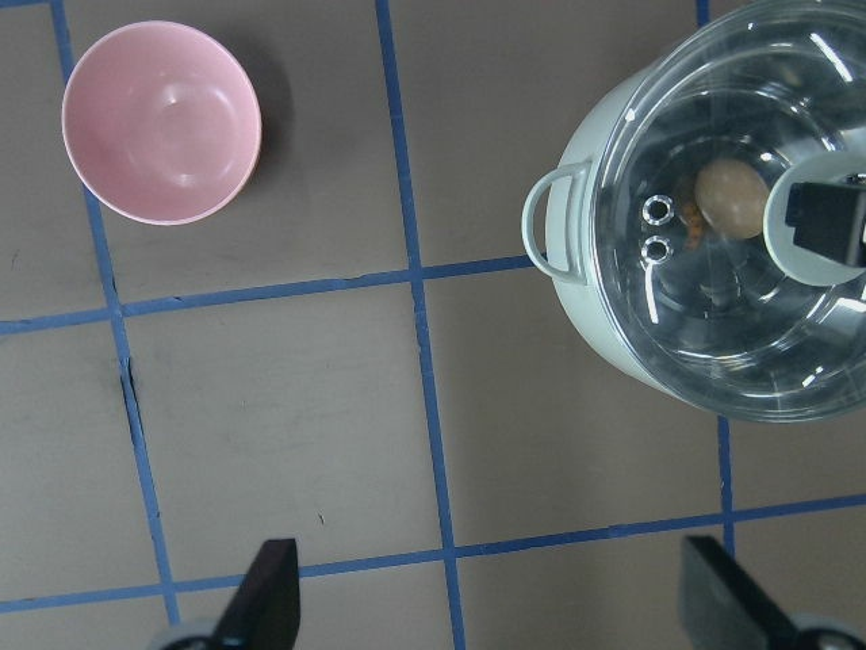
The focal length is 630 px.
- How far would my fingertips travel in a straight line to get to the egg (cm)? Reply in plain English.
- Around 34.9 centimetres to the egg.
